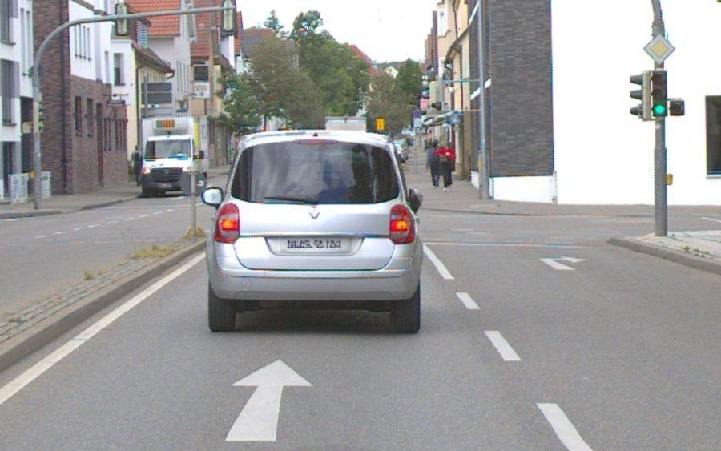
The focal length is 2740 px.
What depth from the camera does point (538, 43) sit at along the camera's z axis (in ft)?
257

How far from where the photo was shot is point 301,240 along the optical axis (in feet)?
66.6

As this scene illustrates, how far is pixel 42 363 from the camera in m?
18.3

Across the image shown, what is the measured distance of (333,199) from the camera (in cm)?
2040

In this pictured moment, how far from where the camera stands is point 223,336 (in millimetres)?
22334

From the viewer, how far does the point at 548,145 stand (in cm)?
7835

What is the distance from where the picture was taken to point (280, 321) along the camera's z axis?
20.7 meters

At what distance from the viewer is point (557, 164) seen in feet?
257

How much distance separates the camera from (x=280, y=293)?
20308mm
